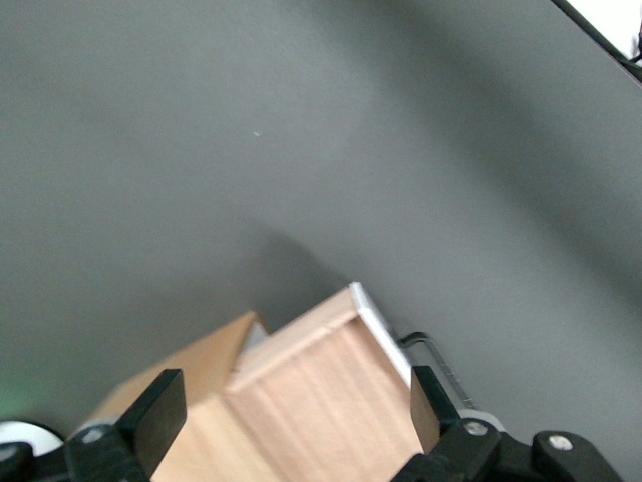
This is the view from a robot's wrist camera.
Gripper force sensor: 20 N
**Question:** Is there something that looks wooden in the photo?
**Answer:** Yes, there is.

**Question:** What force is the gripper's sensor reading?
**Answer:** 20 N

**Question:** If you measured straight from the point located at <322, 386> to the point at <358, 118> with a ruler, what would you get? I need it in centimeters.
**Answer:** 34.2 cm

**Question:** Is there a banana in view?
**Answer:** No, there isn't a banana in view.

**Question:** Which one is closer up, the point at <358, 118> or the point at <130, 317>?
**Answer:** the point at <358, 118>

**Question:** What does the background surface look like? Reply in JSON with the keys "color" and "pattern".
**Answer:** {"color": "grey", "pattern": "plain"}

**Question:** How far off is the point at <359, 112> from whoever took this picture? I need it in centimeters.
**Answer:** 51.1 cm

